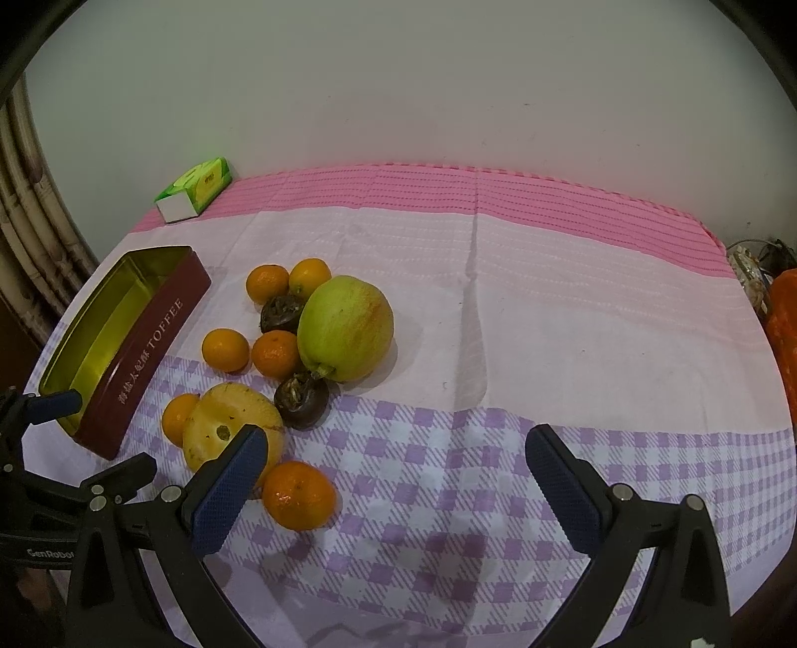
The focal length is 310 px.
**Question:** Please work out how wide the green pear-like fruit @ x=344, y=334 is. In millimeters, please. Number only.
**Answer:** 59

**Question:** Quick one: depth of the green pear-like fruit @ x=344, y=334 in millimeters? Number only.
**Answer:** 176

